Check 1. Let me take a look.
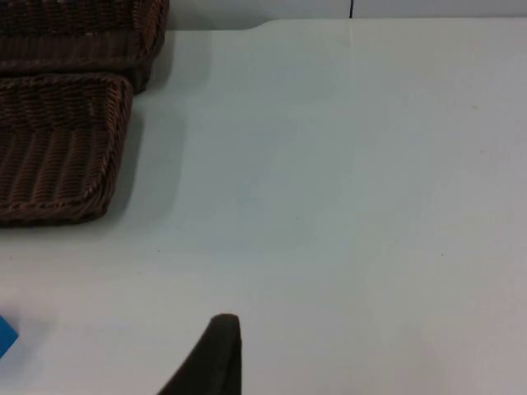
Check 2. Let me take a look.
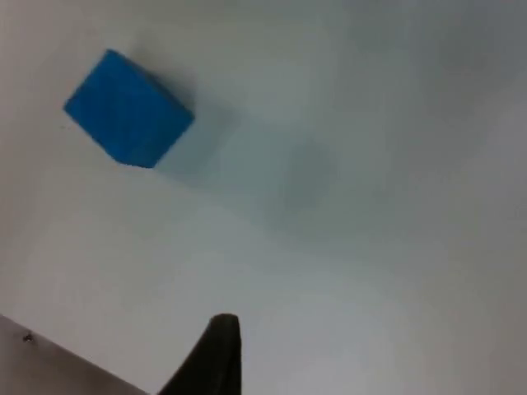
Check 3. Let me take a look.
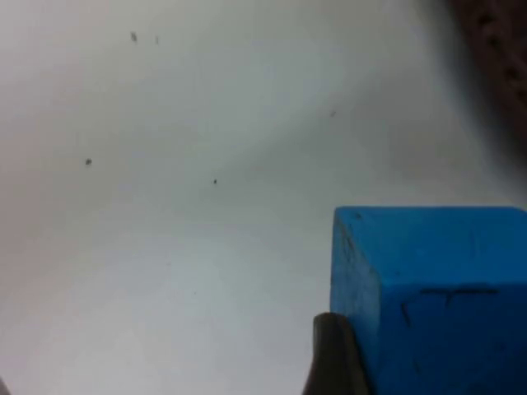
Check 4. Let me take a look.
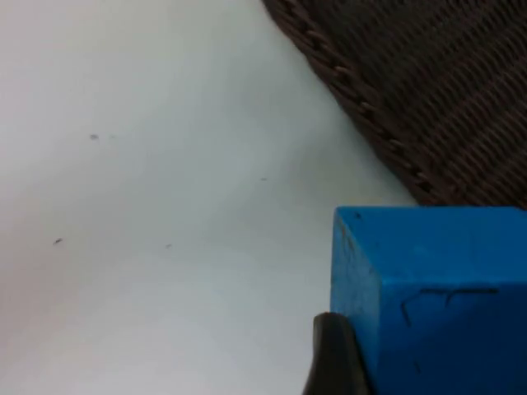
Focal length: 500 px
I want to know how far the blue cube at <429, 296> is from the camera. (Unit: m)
In camera coordinates, the blue cube at <429, 296> has a depth of 0.084 meters.
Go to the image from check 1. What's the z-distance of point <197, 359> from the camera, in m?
From where the picture was taken, point <197, 359> is about 0.092 meters away.
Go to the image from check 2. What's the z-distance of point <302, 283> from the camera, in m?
Measured from the camera, point <302, 283> is 0.329 meters away.
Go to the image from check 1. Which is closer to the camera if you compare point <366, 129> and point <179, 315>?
The nearer to the camera, of point <366, 129> and point <179, 315>, is point <179, 315>.
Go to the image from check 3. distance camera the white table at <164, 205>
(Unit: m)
The distance from the camera to the white table at <164, 205> comes out to 0.268 meters.
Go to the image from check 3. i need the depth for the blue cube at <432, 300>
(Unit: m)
Judging by eye, the blue cube at <432, 300> is 0.085 meters from the camera.
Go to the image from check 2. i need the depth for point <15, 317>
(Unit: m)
The distance from the camera to point <15, 317> is 0.368 meters.
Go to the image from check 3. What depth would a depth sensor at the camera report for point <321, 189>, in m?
The range from the camera to point <321, 189> is 0.276 meters.
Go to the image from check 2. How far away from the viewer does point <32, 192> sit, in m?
Point <32, 192> lies at roughly 0.367 meters from the camera.
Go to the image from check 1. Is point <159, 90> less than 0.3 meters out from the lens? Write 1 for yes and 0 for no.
0
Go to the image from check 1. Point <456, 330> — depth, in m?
The distance between the lens and point <456, 330> is 0.409 meters.
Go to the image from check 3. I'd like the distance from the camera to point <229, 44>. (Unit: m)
The distance between the lens and point <229, 44> is 0.267 meters.
